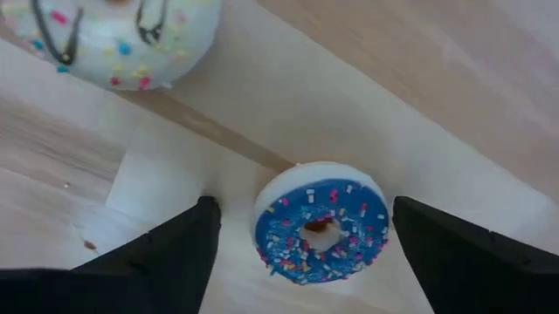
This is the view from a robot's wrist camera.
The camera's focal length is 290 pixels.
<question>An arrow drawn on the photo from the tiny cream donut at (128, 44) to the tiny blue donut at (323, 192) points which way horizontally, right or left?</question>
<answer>right</answer>
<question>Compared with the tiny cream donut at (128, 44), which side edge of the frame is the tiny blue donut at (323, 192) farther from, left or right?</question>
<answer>left</answer>
